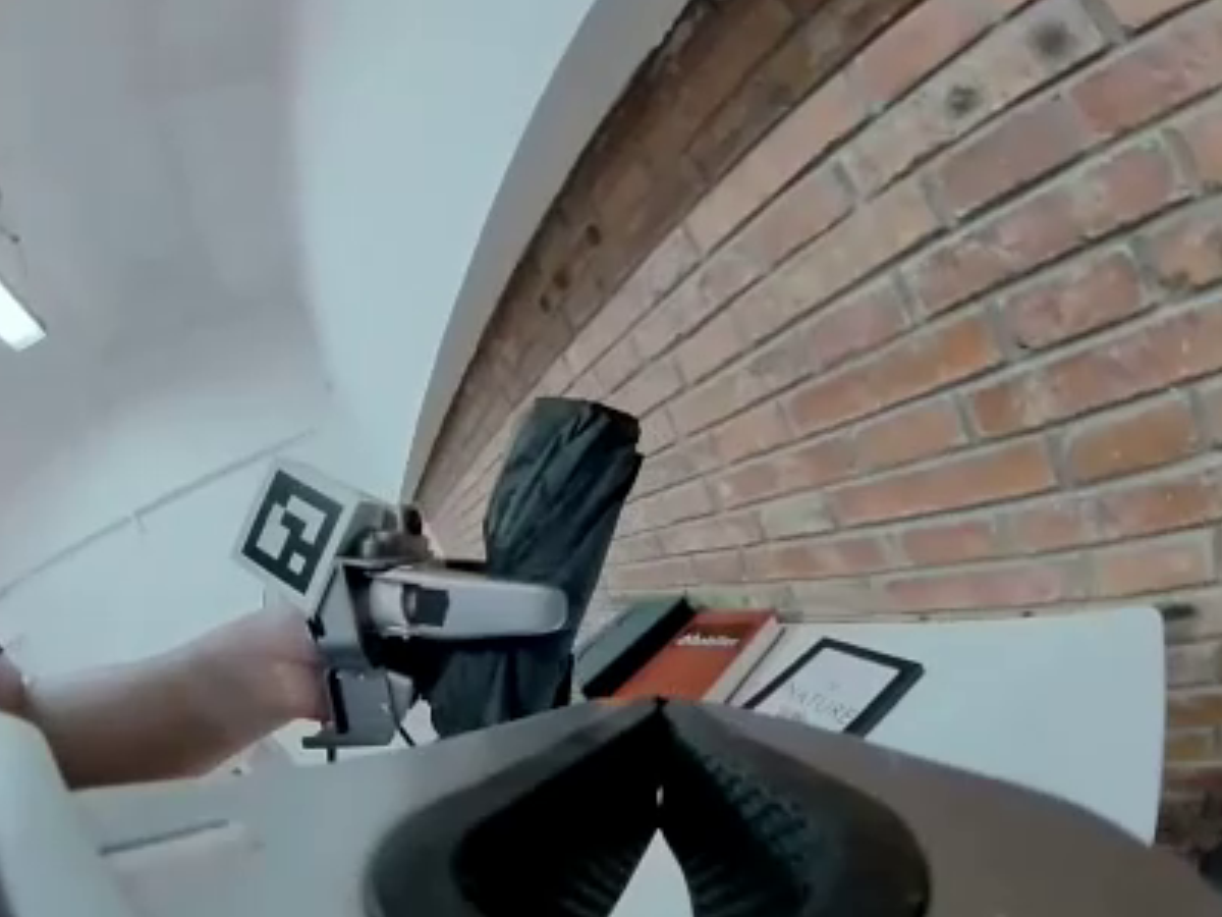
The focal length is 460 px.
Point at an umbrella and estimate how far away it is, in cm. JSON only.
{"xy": [548, 515], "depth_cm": 23.9}
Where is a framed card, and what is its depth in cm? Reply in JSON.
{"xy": [835, 686], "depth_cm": 45.2}
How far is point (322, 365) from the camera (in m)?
2.535
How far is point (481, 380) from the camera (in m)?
1.109
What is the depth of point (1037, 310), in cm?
29.2
